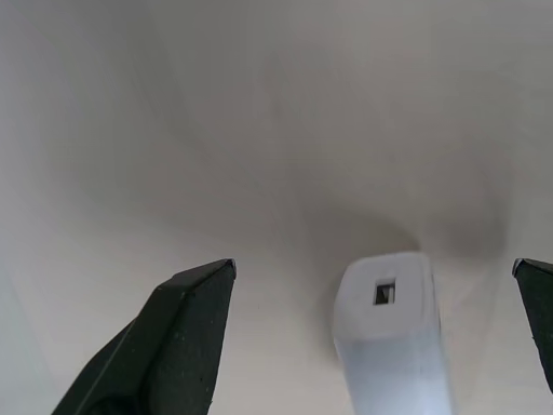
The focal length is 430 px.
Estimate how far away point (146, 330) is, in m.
0.07
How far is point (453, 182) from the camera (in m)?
0.11
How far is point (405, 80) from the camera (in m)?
0.10
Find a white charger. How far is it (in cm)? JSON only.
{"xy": [392, 371], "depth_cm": 9.7}
